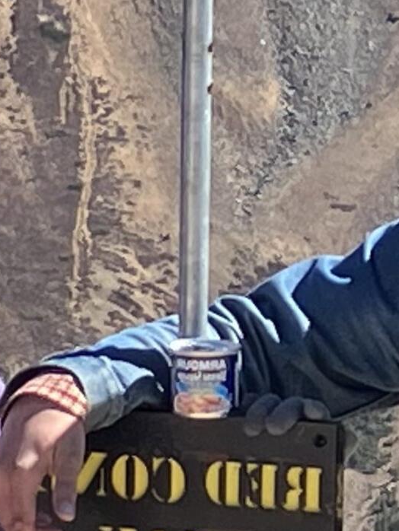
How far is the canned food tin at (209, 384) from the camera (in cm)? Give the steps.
Edges: (205, 338), (204, 420)
Actual span ≈ 10.7 cm
Apparent span = √((205 − 204)² + (420 − 338)²) = 82 px
Focal length ≈ 2340 px
Distance = focal length × actual span / apparent span = 2340 × 10.7 / 82 = 305.3 cm
